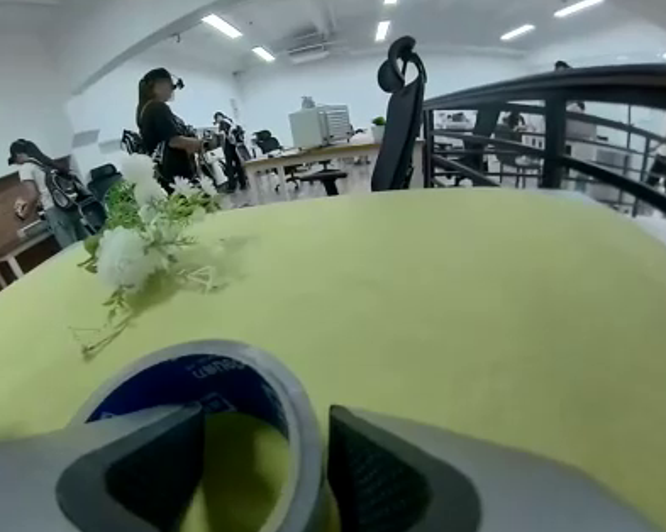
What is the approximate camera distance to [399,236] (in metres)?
0.27

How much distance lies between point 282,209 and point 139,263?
0.802 feet

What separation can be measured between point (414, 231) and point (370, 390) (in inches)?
7.78

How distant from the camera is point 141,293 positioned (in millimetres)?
207

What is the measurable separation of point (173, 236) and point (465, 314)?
24.7cm

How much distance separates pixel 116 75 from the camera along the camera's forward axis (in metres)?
2.23

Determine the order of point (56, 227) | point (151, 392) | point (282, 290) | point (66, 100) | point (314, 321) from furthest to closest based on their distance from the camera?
point (66, 100) → point (56, 227) → point (282, 290) → point (314, 321) → point (151, 392)

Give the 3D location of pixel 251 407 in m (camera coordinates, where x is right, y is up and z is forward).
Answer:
(-0.035, -0.065, 0.103)

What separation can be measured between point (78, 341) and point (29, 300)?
25.6 cm

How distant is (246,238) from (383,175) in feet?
2.60

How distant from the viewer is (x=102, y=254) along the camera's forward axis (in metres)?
0.18

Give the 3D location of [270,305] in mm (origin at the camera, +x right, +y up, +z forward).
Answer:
(-45, -29, 181)

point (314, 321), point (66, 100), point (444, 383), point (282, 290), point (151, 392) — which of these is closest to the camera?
point (151, 392)

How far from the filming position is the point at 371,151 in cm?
156.1

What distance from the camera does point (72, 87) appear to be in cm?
159.1

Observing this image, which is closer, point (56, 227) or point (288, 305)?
point (288, 305)

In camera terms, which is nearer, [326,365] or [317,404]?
[317,404]

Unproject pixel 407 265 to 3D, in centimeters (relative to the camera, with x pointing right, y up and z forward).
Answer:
(6.2, 0.1, 22.0)

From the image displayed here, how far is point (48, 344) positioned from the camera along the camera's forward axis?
13.9 cm

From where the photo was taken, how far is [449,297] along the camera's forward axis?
0.586 ft

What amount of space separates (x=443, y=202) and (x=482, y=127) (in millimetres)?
2380

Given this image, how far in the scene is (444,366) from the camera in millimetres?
128

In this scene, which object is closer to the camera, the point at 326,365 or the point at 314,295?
the point at 326,365
